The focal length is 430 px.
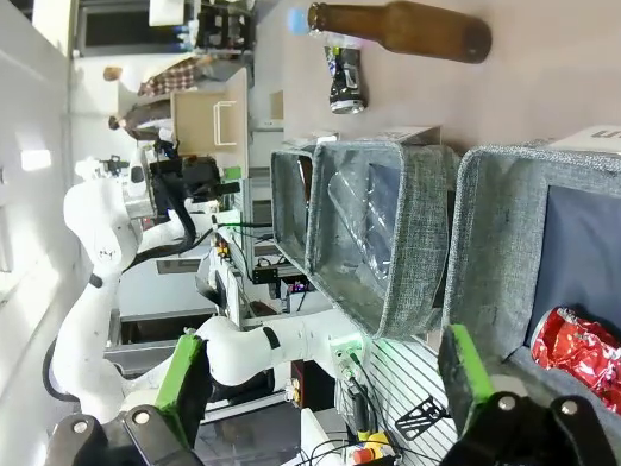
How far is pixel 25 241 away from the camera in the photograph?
3189 mm

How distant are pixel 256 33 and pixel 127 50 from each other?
5.881ft

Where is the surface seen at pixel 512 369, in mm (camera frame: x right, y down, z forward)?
(203, 138, 389)

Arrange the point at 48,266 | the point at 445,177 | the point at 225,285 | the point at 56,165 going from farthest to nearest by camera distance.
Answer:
the point at 56,165 → the point at 48,266 → the point at 225,285 → the point at 445,177

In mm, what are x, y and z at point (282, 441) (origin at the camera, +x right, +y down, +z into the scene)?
(-276, 2060, 3919)

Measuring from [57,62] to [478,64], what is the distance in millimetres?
5290

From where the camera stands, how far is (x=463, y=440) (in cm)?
8.7

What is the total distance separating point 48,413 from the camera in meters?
3.051

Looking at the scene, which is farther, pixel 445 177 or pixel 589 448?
pixel 445 177

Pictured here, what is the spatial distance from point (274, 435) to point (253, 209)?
2768 millimetres

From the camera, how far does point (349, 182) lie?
0.694 meters

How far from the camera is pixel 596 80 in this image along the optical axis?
0.286 meters

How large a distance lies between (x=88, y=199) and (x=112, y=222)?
0.226ft

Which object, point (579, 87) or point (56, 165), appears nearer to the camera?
point (579, 87)

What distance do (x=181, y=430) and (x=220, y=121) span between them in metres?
2.322

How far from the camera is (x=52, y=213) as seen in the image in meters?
4.018

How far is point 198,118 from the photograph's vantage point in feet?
7.674

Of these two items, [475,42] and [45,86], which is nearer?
[475,42]

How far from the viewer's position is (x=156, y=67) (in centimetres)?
488.9

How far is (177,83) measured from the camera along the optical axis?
4062 millimetres

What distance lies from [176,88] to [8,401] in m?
3.271

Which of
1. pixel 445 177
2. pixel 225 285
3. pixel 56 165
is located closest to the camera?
pixel 445 177

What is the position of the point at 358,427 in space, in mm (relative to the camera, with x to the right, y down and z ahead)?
(125, 507, 1044)
